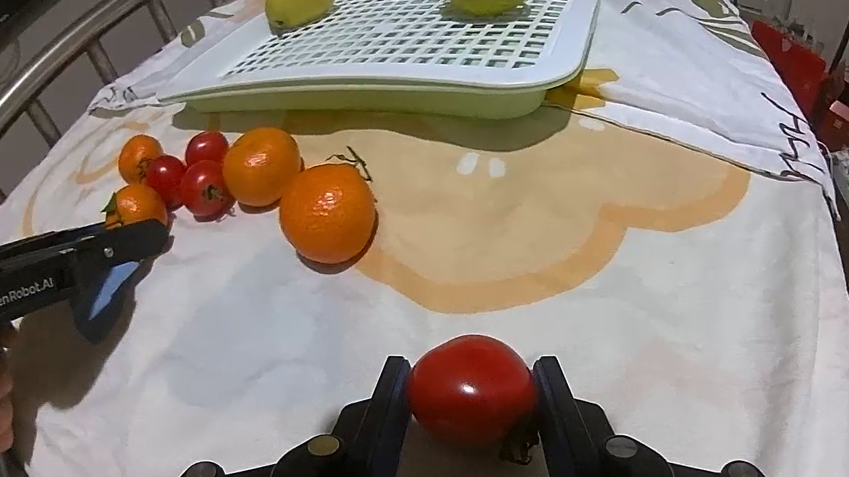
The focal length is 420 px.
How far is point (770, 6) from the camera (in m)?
1.284
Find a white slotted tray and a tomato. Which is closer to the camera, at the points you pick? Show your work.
White slotted tray: at (389, 34), depth ≈ 27.3 cm
Tomato: at (471, 388), depth ≈ 9.8 cm
Comparison: 9.8 < 27.3
Answer: tomato
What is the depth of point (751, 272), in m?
0.135
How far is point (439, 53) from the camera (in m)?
0.233
